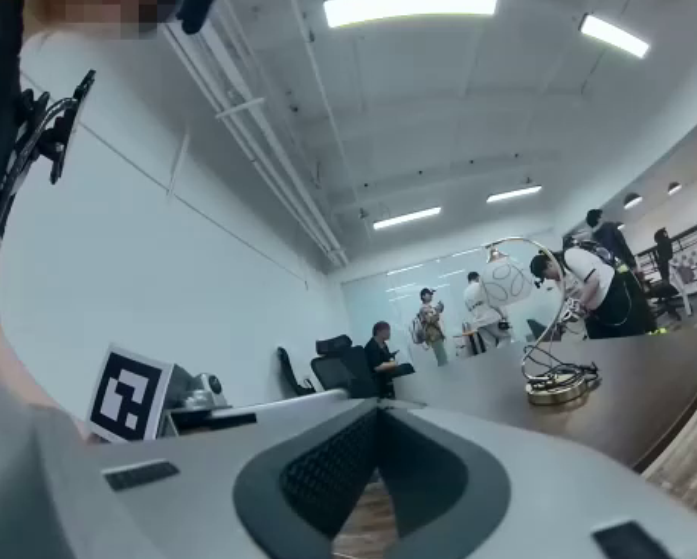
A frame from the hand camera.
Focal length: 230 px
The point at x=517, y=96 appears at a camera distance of 2.27 meters.
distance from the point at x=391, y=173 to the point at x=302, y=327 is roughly 2.95 meters
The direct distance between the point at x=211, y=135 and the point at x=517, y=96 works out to 3.92 meters.
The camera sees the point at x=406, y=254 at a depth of 4.68 meters.
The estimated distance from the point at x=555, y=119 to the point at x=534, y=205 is 2.23 meters.
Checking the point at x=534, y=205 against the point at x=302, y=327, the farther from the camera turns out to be the point at x=534, y=205.
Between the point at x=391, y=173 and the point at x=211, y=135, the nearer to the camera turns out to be the point at x=211, y=135.
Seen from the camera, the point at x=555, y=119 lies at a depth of 2.53 meters.
